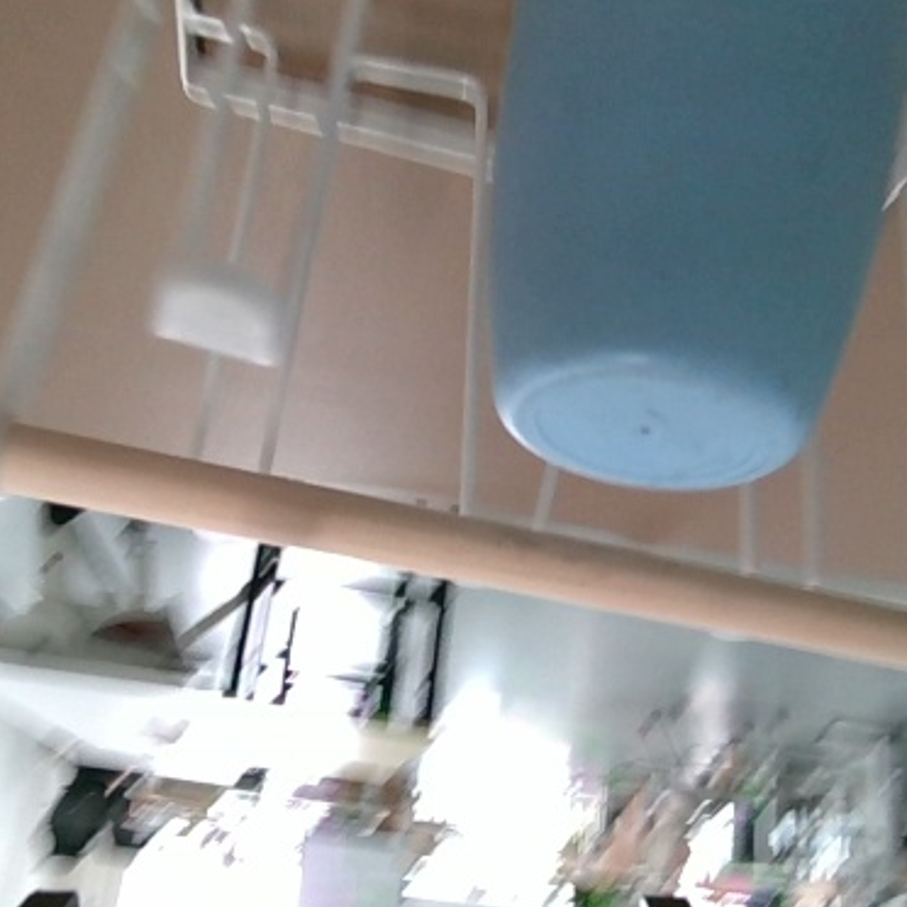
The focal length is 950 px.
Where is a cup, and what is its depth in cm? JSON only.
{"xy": [703, 215], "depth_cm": 16.4}
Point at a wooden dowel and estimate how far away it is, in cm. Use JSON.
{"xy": [466, 544], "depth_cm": 19.0}
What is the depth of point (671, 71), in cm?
17.3
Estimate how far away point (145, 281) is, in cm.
41.8
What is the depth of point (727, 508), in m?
0.56
